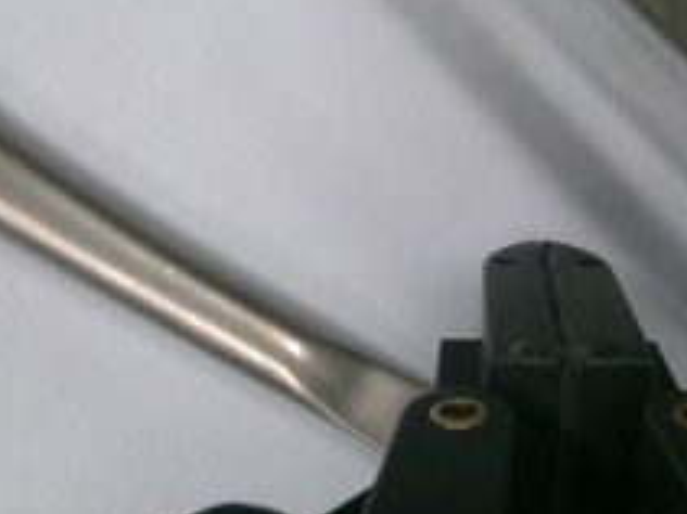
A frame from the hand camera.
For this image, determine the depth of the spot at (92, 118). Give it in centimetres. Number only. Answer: 12.2
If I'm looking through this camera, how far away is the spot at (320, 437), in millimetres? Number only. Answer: 108
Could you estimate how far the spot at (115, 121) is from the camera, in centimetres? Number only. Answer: 12.1
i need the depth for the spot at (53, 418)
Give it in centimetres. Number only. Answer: 11.5
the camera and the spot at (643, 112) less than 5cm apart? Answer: no
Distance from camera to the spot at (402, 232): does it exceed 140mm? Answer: no
